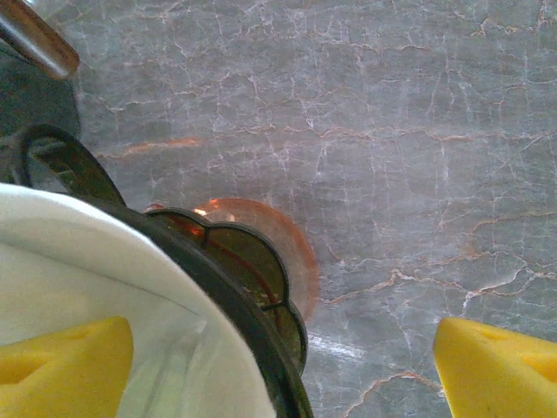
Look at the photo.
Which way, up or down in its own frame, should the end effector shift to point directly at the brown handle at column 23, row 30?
up
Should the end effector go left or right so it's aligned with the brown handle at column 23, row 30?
left
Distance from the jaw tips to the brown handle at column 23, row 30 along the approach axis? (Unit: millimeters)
126 millimeters
